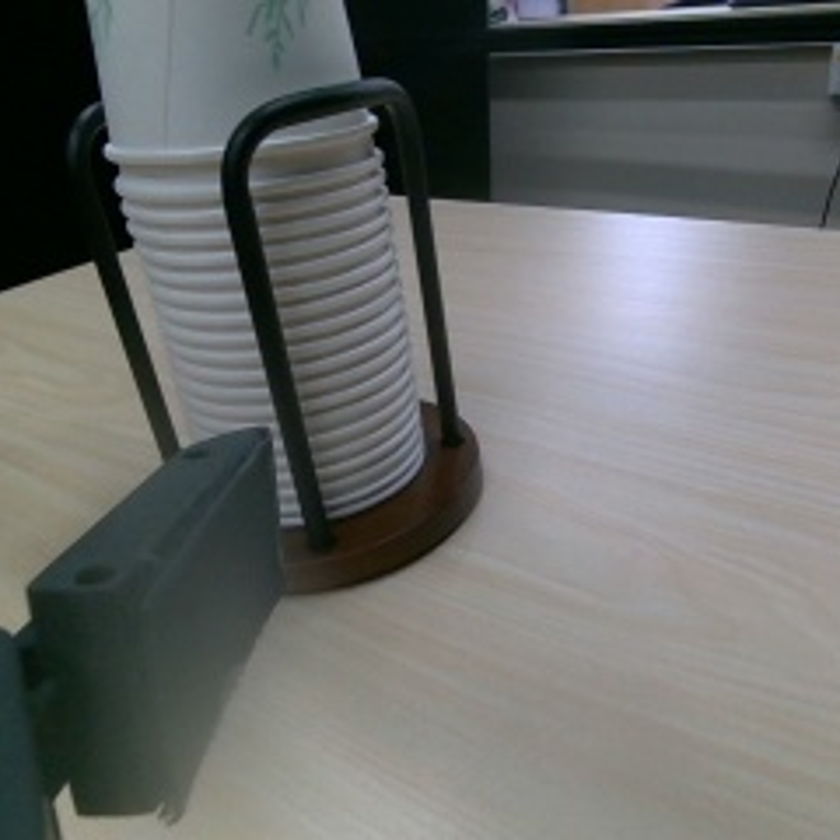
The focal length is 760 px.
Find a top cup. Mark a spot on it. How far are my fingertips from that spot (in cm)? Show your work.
Where the fingertips would meet: at (563, 463), depth ≈ 11.2 cm
Top cup: at (201, 61), depth ≈ 17.3 cm
Forward = object depth - fingertip depth = 17.3 - 11.2 = 6.1 cm
Right of the fingertips ≈ -7.8 cm
Down from the fingertips ≈ -8.8 cm
Total distance = √(forward² + right² + down²) = √(6.1² + (-7.8)² + (-8.8)²) = 13.2 cm
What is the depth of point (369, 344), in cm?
21.3
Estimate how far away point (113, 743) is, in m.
0.063
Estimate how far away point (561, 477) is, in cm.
25.9
